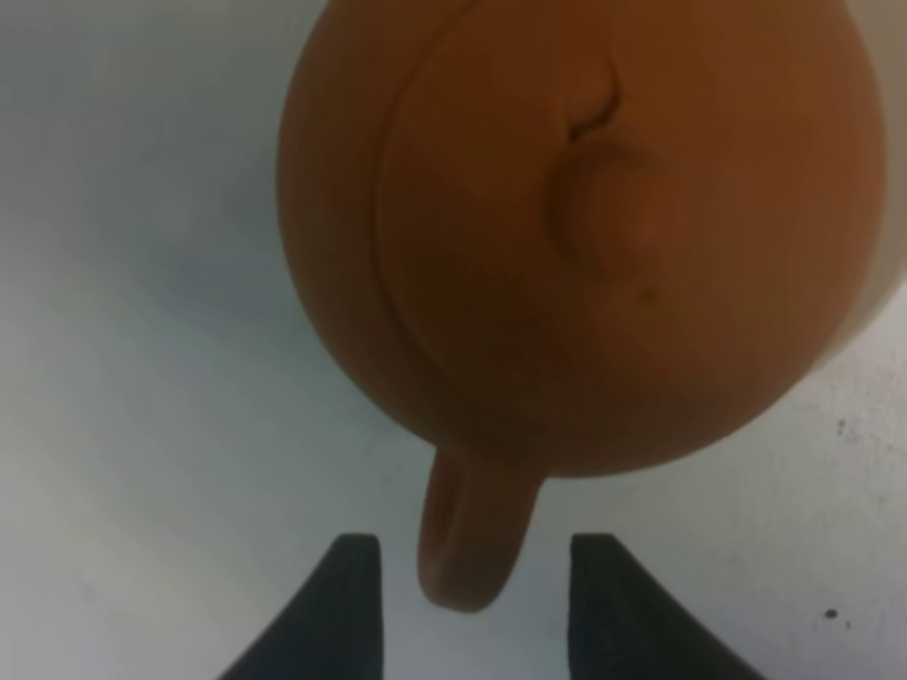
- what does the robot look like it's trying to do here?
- Apparently lining up to grab the orange-brown object's tab
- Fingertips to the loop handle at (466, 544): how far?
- 0.7 cm.
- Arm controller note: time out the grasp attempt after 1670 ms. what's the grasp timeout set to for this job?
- The grasp timeout is 1670 ms.
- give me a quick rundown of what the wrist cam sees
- A large, rounded orange-brown object with a small looped tab fills the upper part of the view. Two dark gripper fingers come in from the bottom edge, on either side of the tab's lower end. The surface behind is pale grey-white, with some dark specks on the right.
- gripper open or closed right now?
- Open, with nothing between the fingers
